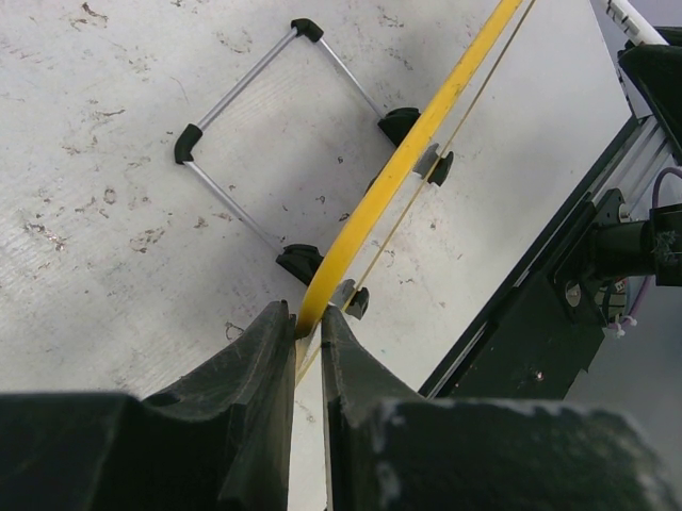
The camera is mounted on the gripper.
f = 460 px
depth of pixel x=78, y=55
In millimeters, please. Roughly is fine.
259
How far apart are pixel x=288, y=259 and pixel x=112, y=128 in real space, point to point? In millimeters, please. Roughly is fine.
134
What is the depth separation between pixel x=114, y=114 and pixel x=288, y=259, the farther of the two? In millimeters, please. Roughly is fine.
45
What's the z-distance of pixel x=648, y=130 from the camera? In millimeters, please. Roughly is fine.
685
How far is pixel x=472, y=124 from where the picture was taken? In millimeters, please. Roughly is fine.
457
